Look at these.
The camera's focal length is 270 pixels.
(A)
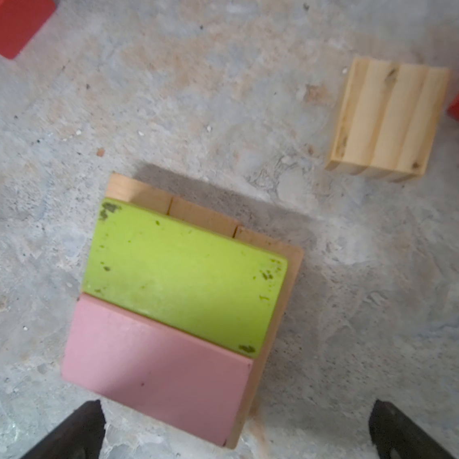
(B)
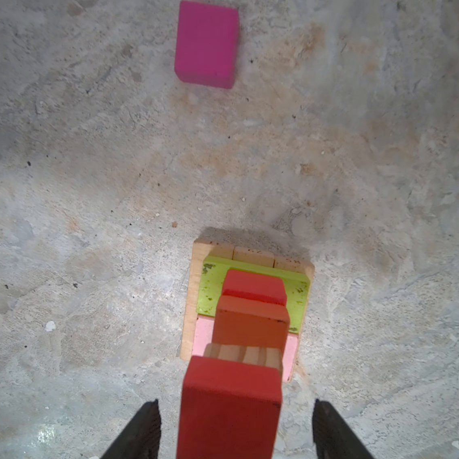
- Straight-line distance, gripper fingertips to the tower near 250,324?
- 1.2 in, roughly.
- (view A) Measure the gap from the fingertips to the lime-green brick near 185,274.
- 2.0 in, roughly.
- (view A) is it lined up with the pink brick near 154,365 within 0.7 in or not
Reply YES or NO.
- NO
